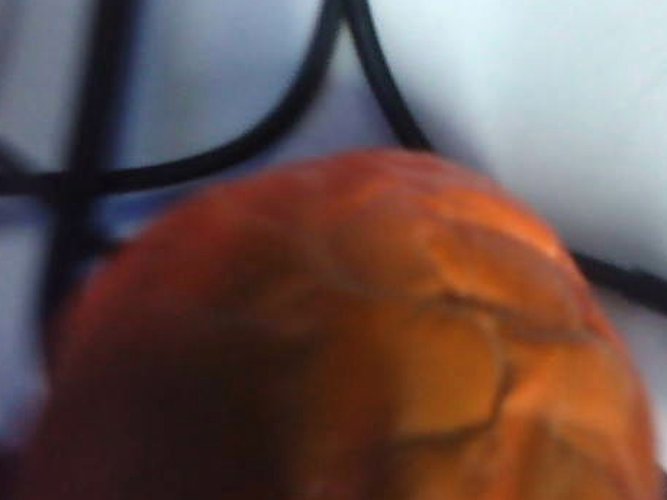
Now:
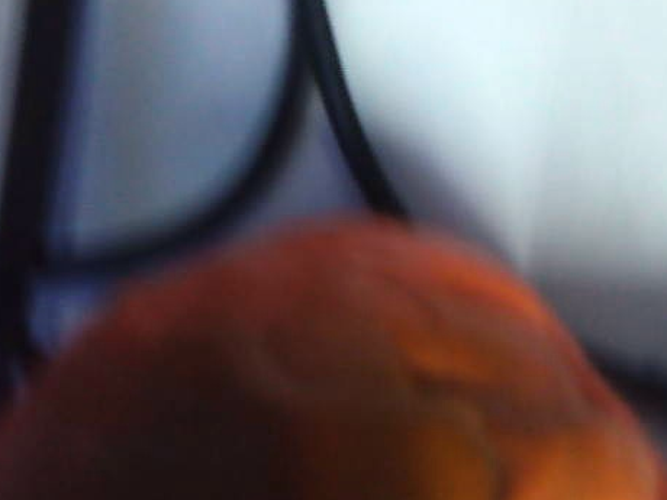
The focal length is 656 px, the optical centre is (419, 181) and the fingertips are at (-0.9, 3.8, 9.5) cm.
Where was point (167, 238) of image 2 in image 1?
[213, 164]
